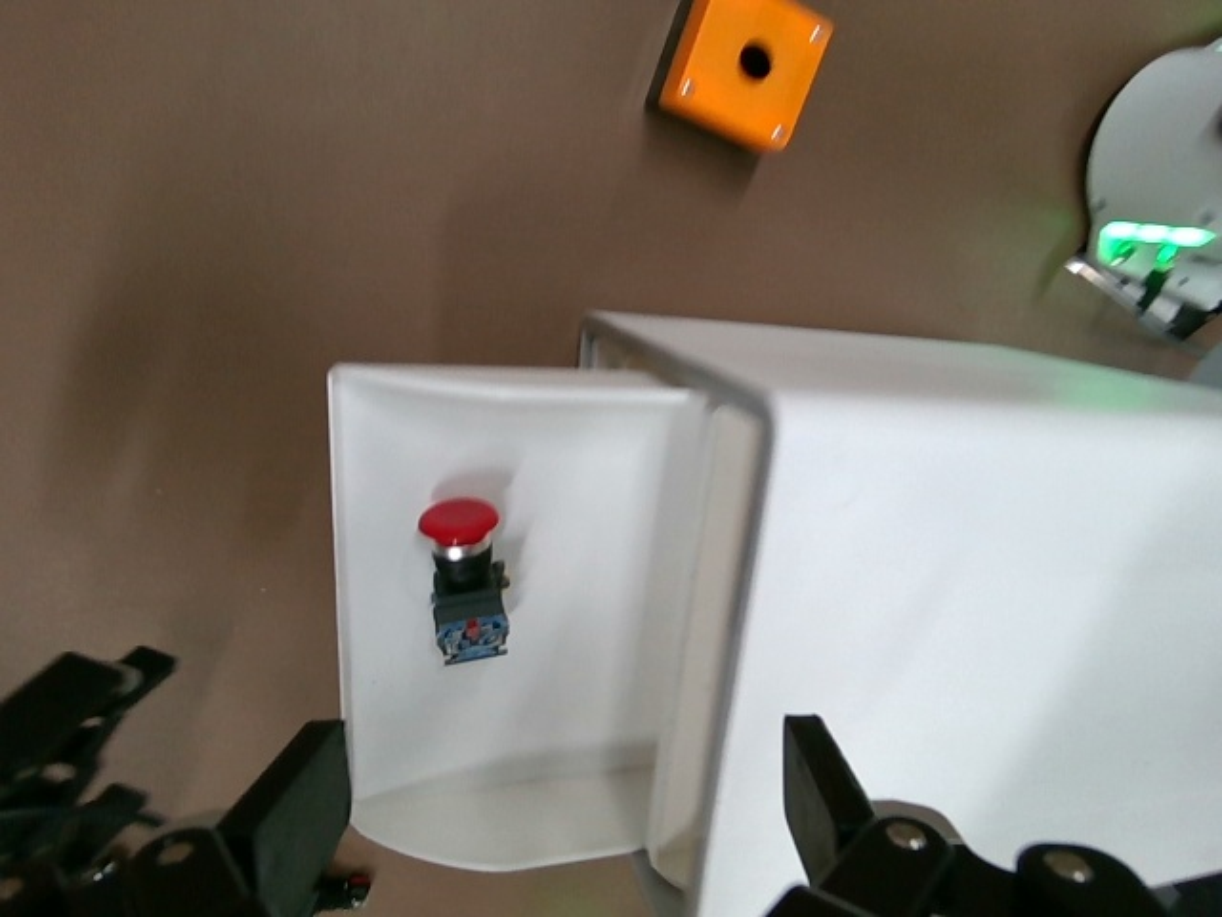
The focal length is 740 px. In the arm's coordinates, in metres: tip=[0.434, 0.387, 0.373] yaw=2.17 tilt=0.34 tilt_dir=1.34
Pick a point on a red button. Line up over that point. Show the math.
Red button: at (455, 524)
Spot straight below the gripper: (490, 452)
Gap right in the image ≈ -0.019 m
Gap up in the image ≈ -0.015 m
Image right, in the arm's axes = (cos(yaw), sin(yaw)) = (cos(2.17), sin(2.17)) = (-0.564, 0.826)
Image up, in the arm's axes = (-sin(yaw), cos(yaw)) = (-0.826, -0.564)
Move = gap right · image right + gap up · image up = -0.019 · (-0.564, 0.826) + (-0.015) · (-0.826, -0.564) = (0.023, -0.007) m
Target = tip + move = (0.434, 0.387) + (0.023, -0.007) = (0.457, 0.380) m
Distance to move = √(0.023² + (-0.007)²) = 0.024 m
Lined up to begin with (within 0.02 m)? 0.024 ≥ 0.02, so no
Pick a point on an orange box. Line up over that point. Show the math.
Orange box: at (749, 56)
Spot straight below the gripper: (490, 452)
Gap right in the image ≈ 0.176 m
Gap up in the image ≈ 0.180 m
Image right, in the arm's axes = (cos(yaw), sin(yaw)) = (cos(2.17), sin(2.17)) = (-0.564, 0.826)
Image up, in the arm's axes = (-sin(yaw), cos(yaw)) = (-0.826, -0.564)
Move = gap right · image right + gap up · image up = 0.176 · (-0.564, 0.826) + 0.180 · (-0.826, -0.564) = (-0.248, 0.044) m
Target = tip + move = (0.434, 0.387) + (-0.248, 0.044) = (0.186, 0.431) m
Distance to move = √((-0.248)² + 0.044²) = 0.252 m
Lined up to begin with (within 0.02 m)? 0.252 ≥ 0.02, so no
